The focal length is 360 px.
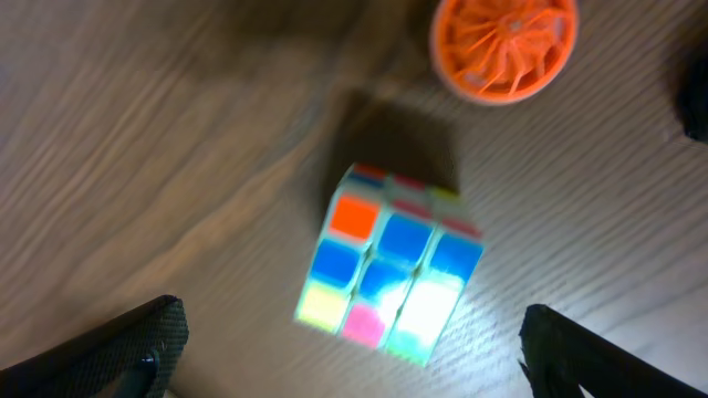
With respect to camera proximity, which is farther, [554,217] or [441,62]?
[554,217]

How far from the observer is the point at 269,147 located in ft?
0.599

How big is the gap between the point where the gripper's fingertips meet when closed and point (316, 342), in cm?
12.8

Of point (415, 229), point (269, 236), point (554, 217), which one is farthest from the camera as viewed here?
point (269, 236)

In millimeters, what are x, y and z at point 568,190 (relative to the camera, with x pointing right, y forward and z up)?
(101, 166, 3)

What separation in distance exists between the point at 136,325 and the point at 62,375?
0.061 ft

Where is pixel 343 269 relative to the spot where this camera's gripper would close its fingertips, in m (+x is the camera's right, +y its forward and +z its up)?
(-0.002, 0.038, 0.008)

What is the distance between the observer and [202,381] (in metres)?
0.233

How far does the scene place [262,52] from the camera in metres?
0.170

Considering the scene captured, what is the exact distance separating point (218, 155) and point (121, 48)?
0.071m

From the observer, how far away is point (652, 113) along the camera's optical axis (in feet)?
0.498

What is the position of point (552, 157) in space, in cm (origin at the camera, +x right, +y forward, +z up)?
(9.2, 16.3, 1.8)

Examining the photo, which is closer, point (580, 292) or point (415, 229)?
point (415, 229)

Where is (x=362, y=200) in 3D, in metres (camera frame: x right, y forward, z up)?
(0.004, 0.126, -0.001)

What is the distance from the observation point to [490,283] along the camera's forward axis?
184mm

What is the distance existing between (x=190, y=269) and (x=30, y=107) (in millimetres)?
124

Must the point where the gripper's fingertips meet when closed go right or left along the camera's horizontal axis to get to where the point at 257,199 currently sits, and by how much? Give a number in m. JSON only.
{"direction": "left", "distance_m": 0.050}

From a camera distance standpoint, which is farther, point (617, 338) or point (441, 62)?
point (617, 338)

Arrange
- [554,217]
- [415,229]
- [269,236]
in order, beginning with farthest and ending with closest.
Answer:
1. [269,236]
2. [554,217]
3. [415,229]

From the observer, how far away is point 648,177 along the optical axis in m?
0.159

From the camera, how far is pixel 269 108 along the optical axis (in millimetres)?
177

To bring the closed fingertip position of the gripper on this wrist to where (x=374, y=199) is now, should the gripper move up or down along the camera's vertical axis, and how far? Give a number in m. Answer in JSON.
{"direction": "up", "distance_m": 0.034}

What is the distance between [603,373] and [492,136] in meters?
0.118

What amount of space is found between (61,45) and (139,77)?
45mm

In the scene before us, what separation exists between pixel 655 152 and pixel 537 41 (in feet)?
0.262

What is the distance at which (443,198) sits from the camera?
161 millimetres

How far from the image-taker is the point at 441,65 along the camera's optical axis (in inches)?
5.51
